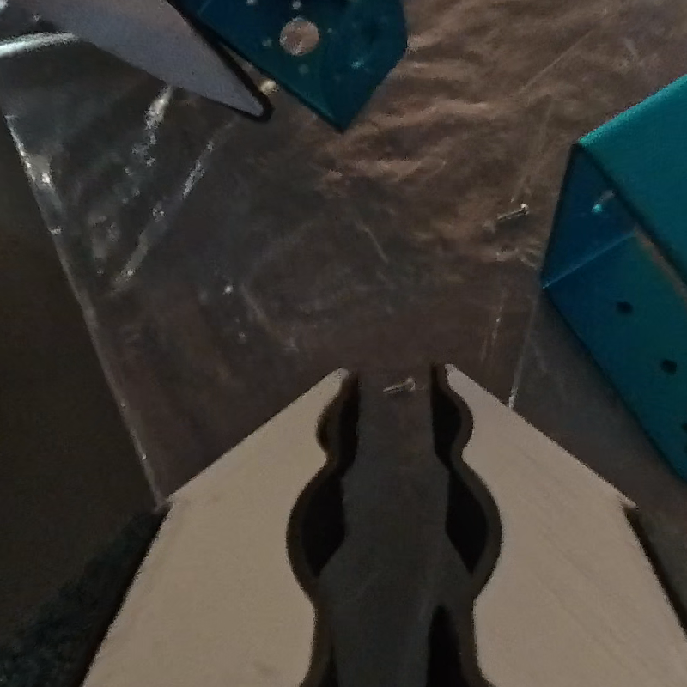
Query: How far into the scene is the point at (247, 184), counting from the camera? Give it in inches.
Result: 7.4 inches
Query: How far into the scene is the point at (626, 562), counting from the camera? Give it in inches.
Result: 3.1 inches
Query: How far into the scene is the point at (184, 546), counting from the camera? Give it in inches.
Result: 3.5 inches
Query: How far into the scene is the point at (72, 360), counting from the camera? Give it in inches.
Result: 7.1 inches
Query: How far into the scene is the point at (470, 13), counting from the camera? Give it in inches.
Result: 7.6 inches
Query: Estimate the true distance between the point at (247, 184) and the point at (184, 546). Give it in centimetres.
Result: 11.9 centimetres
